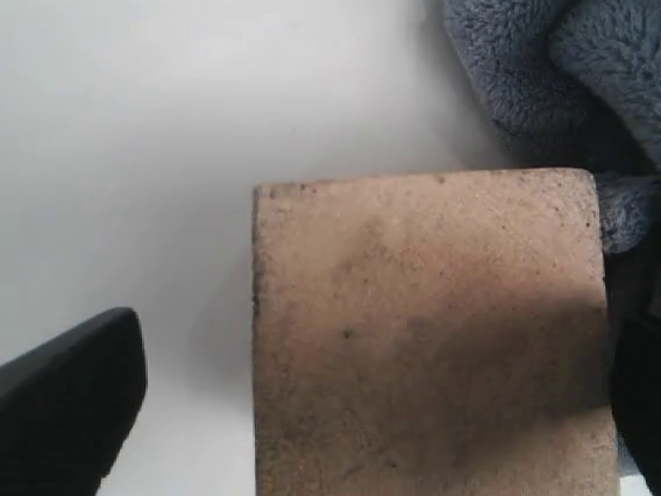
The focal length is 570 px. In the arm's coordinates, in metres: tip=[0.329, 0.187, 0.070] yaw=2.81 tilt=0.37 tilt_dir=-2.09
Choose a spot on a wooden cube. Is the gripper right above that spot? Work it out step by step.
Wooden cube: pixel (432, 337)
Going straight down, the gripper lands at: (378, 381)
Error right in the picture: about 0.012 m
Error up in the picture: about 0.009 m
Picture right, in the arm's axes = (cos(yaw), sin(yaw)) = (cos(2.81), sin(2.81)) = (-0.946, 0.326)
Picture up, in the arm's axes = (-sin(yaw), cos(yaw)) = (-0.326, -0.946)
Move = error right * picture right + error up * picture up = 0.012 * (-0.946, 0.326) + 0.009 * (-0.326, -0.946) = (-0.014, -0.005) m
Target = tip + move = (0.329, 0.187) + (-0.014, -0.005) = (0.315, 0.182) m
Distance to move = sqrt((-0.014)^2 + (-0.005)^2) = 0.015 m
Lined up (within 0.02 m)? 0.015 < 0.02, so yes
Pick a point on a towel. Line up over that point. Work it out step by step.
Towel: pixel (605, 71)
Going straight down, the gripper lands at: (378, 381)
Error right in the picture: about 0.066 m
Error up in the picture: about 0.077 m
Picture right, in the arm's axes = (cos(yaw), sin(yaw)) = (cos(2.81), sin(2.81)) = (-0.946, 0.326)
Picture up, in the arm's axes = (-sin(yaw), cos(yaw)) = (-0.326, -0.946)
Move = error right * picture right + error up * picture up = 0.066 * (-0.946, 0.326) + 0.077 * (-0.326, -0.946) = (-0.088, -0.051) m
Target = tip + move = (0.329, 0.187) + (-0.088, -0.051) = (0.241, 0.136) m
Distance to move = sqrt((-0.088)^2 + (-0.051)^2) = 0.102 m
Already lined up (within 0.02 m)? 0.102 >= 0.02, so no
